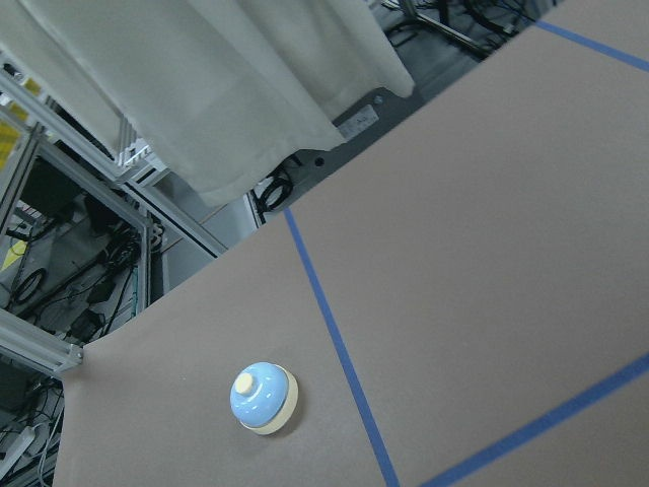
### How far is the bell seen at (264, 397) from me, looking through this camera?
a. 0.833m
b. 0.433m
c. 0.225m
b

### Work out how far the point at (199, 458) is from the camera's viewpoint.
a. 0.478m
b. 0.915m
a

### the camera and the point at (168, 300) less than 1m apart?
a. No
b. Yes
b

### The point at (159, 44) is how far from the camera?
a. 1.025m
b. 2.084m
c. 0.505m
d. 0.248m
a

